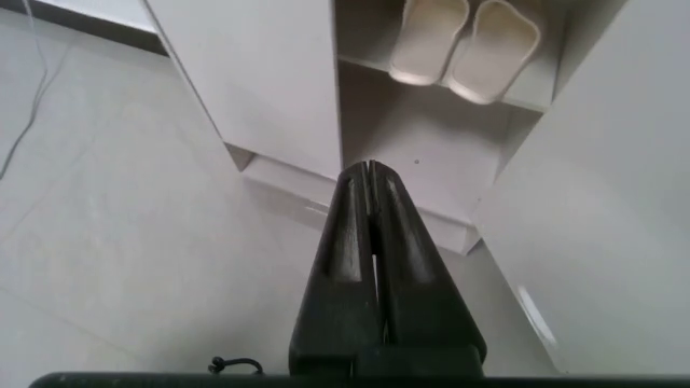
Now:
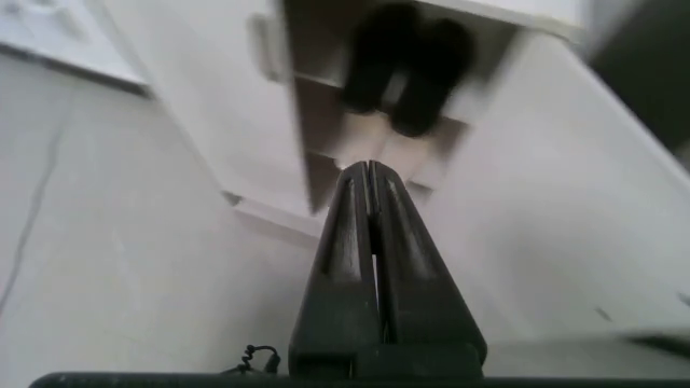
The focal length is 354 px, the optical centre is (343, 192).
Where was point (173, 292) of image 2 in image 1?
[154, 272]
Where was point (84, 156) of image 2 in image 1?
[76, 115]
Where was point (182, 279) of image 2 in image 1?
[168, 256]
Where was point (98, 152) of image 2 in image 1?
[92, 111]
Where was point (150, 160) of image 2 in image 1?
[148, 119]
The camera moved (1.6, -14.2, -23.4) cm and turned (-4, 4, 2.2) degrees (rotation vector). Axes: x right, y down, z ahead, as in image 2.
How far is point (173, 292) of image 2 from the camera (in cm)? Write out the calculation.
In image 1: (154, 272)
Lens distortion: small
With the camera's turn undone = (154, 272) rotated by (4, -4, -2.2) degrees = (127, 257)
Disparity in x = 127 - 173 = -46 px
Pixels from centre = 127 - 343 = -216 px
Depth = (focal length * move right - pixels from centre * move ahead) / disparity = (354 * 1.6 - (-216) * (-23.4)) / (-46) = (566.4 - 5054.4) / (-46) = -4488 / (-46) = 97.6 cm
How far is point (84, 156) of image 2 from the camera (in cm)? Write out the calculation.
In image 1: (76, 115)
Lens distortion: small
With the camera's turn undone = (76, 115) rotated by (4, -4, -2.2) degrees = (26, 95)
Disparity in y = 95 - 156 = -61 px
Pixels from centre = 95 - 192 = -97 px
Depth = (focal length * move down - pixels from centre * move ahead) / disparity = (354 * (-14.2) - (-97) * (-23.4)) / (-61) = (-5026.8 - 2269.8) / (-61) = -7296.6 / (-61) = 119.6 cm
